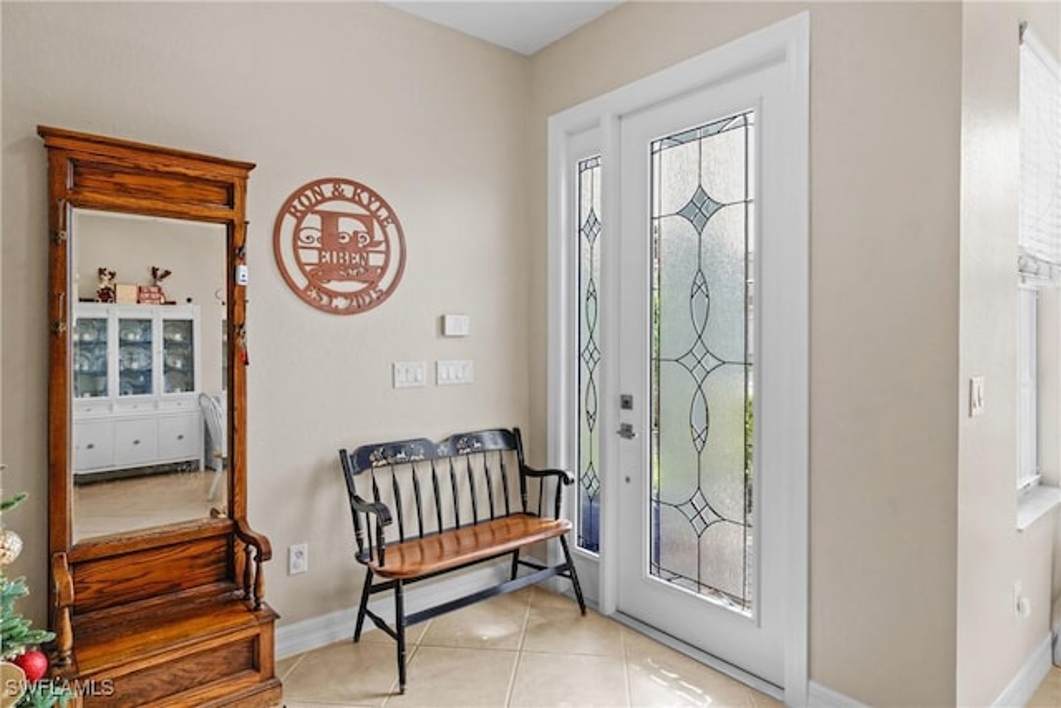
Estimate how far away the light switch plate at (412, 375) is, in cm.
288.9
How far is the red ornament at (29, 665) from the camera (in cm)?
153.3
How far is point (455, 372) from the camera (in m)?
3.041
